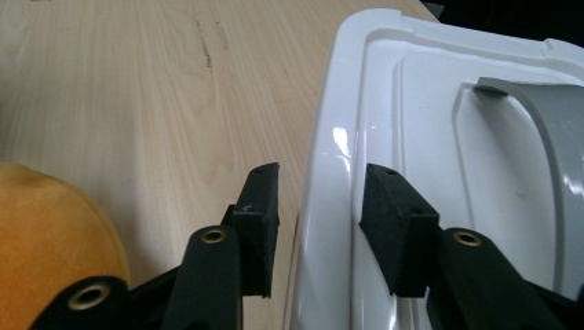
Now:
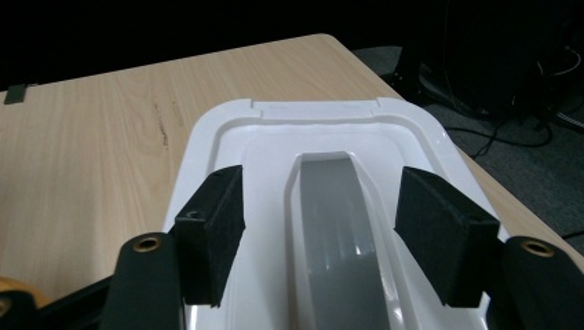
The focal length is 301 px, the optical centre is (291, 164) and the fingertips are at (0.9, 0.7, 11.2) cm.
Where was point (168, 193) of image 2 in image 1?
[214, 118]
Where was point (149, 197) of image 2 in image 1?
[193, 120]
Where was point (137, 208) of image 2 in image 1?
[180, 130]
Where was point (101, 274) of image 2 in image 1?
[144, 193]
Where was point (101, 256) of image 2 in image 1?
[144, 175]
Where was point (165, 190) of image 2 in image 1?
[211, 116]
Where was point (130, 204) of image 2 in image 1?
[172, 125]
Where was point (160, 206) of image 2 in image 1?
[206, 131]
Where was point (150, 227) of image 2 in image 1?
[196, 153]
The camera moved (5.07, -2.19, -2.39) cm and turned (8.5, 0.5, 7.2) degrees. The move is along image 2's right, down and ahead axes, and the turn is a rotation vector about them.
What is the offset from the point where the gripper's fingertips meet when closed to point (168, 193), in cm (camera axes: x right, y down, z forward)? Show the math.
In image 1: (214, 118)
Lens distortion: small
Corrected for the turn = (214, 118) rotated by (-8.5, -0.5, -7.2) degrees = (210, 173)
Disparity in x = 210 - 168 = 42 px
Pixels from centre = 210 - 291 = -81 px
Depth = (focal length · move right - pixels from centre · move ahead) / disparity = (301 · 5.07 - (-81) · (-2.39)) / 42 = (1526.07 - 193.59) / 42 = 1332.48 / 42 = 31.7 cm
Right of the camera = (x - centre x) · depth / focal length = (168 - 291) · 31.7 / 301 = -13.0 cm
Down from the camera = (y - centre y) · depth / focal length = (193 - 164) · 31.7 / 301 = 3.1 cm
Offset = (right, down, depth) - fingertips = (-13.0, 3.1, 31.7) - (0.9, 0.7, 11.2) = (-13.9, 2.4, 20.5) cm
Would the fingertips close on that exact spot? no
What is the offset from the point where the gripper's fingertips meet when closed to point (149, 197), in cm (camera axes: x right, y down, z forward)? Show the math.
In image 1: (193, 120)
Lens distortion: small
Corrected for the turn = (193, 120) rotated by (-8.5, -0.5, -7.2) degrees = (189, 177)
Disparity in x = 189 - 149 = 40 px
Pixels from centre = 189 - 291 = -102 px
Depth = (focal length · move right - pixels from centre · move ahead) / disparity = (301 · 5.07 - (-102) · (-2.39)) / 40 = (1526.07 - 243.78) / 40 = 1282.29 / 40 = 32.1 cm
Right of the camera ≈ -15.4 cm
Down from the camera ≈ 3.5 cm
Offset = (right, down, depth) - fingertips = (-15.4, 3.5, 32.1) - (0.9, 0.7, 11.2) = (-16.3, 2.8, 20.9) cm
Would the fingertips close on that exact spot? no
